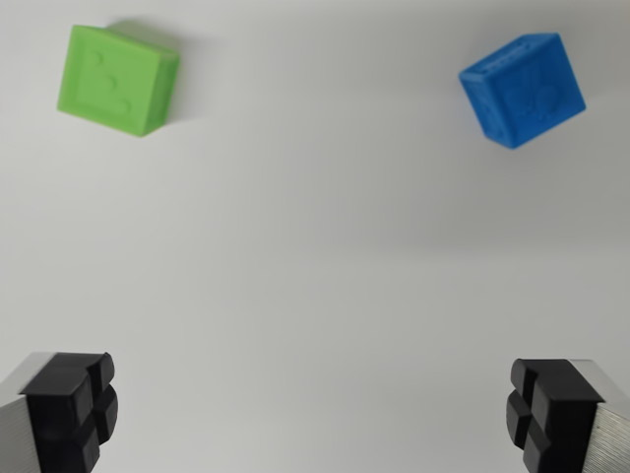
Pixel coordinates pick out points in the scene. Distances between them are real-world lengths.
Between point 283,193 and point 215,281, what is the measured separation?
0.095 metres

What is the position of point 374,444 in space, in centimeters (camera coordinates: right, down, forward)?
(5.0, 19.8, 48.0)

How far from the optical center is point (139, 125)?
327 mm

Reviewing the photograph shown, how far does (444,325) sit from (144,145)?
0.289m

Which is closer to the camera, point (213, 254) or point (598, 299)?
point (213, 254)

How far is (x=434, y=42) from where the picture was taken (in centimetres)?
36.3

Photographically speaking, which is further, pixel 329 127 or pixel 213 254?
pixel 213 254

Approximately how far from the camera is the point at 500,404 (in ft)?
1.543

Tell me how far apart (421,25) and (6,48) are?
11.55 inches

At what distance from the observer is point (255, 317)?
429 mm

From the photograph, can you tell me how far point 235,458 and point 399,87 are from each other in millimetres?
367

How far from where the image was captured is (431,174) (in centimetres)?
39.4

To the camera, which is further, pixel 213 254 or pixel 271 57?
pixel 213 254

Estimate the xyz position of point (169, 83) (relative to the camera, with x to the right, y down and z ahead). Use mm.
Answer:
(-107, -108, 351)

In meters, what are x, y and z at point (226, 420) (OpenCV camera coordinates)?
(-0.089, 0.168, 0.463)

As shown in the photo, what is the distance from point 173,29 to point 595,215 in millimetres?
357

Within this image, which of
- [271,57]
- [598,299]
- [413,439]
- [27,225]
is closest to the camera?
[271,57]

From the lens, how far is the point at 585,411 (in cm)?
9.0

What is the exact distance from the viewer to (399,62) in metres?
0.366

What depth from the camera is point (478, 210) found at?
406mm

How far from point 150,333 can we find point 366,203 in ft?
0.708

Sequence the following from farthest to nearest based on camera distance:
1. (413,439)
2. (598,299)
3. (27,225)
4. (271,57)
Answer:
(413,439) → (598,299) → (27,225) → (271,57)

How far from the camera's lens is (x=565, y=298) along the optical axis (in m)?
0.436
